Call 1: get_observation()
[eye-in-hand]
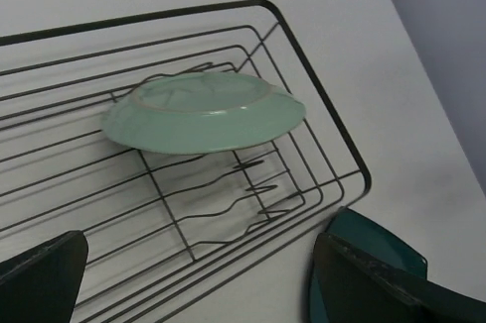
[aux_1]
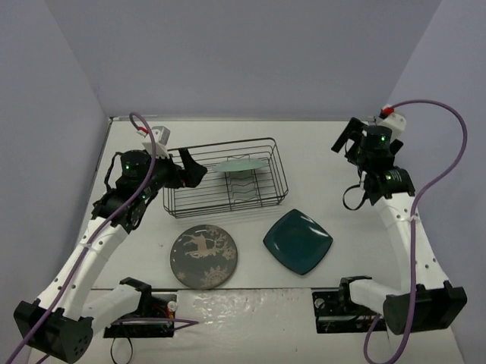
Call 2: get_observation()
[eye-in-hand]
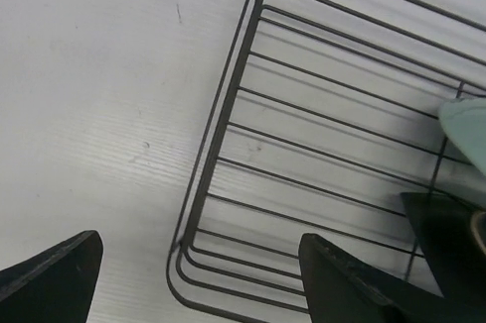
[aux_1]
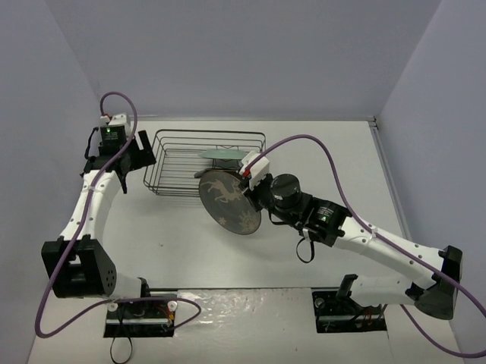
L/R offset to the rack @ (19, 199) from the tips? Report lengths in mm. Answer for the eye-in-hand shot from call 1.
left by 182 mm
